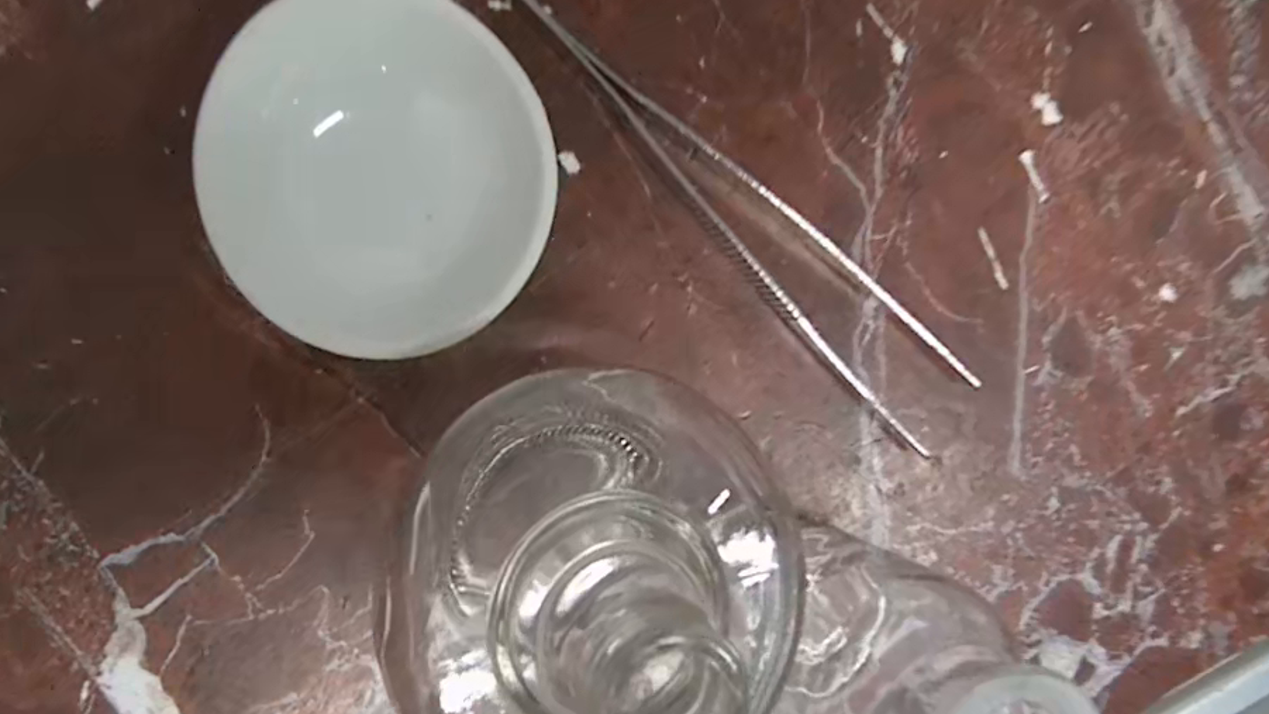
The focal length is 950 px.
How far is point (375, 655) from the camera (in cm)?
21.0
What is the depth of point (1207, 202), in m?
0.240
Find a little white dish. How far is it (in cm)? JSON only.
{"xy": [375, 165], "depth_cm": 18.5}
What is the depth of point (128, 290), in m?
0.192
